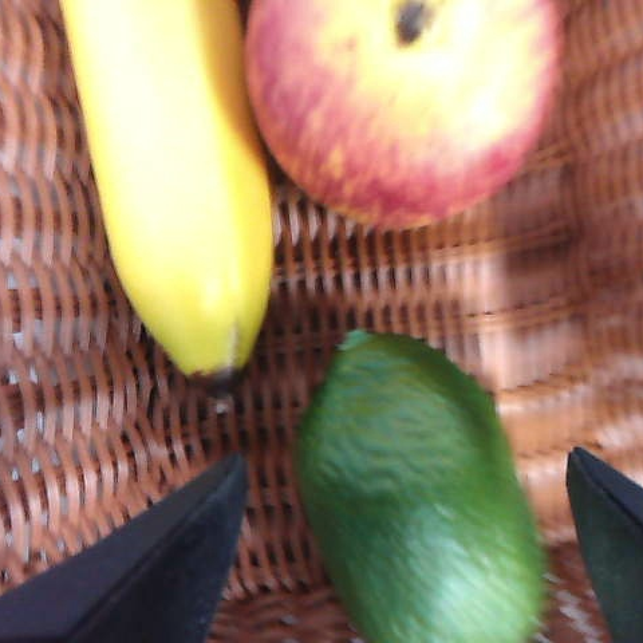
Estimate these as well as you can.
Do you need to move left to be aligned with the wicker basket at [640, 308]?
no
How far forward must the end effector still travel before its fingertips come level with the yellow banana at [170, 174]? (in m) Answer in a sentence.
The axial distance from the jaws to the yellow banana at [170, 174] is 0.036 m.
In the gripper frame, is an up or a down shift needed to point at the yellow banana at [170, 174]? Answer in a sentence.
In the gripper frame, the vertical direction toward the yellow banana at [170, 174] is up.
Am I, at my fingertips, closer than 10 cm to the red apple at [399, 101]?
yes
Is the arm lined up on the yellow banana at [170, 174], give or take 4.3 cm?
no
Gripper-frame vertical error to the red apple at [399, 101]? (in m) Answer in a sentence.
In gripper coordinates, the vertical correction needed to align with the red apple at [399, 101] is 0.070 m up.
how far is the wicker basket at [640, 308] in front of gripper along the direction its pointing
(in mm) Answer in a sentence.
Along where the gripper points, the separation between its tips and the wicker basket at [640, 308] is 52 mm.
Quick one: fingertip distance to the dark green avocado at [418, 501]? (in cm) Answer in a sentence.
From the end effector fingertips to the dark green avocado at [418, 501] it is 1.1 cm.
